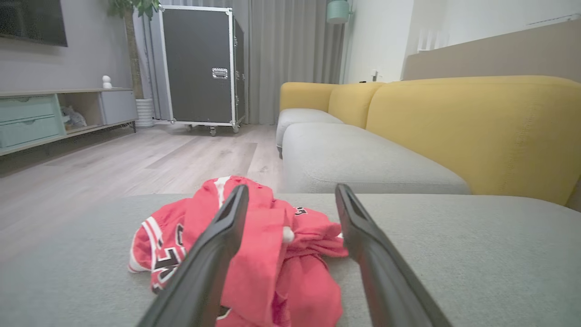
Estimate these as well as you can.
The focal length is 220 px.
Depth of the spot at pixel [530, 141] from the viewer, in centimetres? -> The camera is 59.4 cm from the spot at pixel [530, 141].
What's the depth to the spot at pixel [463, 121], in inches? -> Roughly 30.9 in.
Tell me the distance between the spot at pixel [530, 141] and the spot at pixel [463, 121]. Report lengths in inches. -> Estimated: 8.7 in.
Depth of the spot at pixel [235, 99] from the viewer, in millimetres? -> 2522 mm or so.
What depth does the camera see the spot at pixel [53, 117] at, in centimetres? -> Its depth is about 152.2 cm.
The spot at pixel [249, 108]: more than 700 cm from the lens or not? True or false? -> false
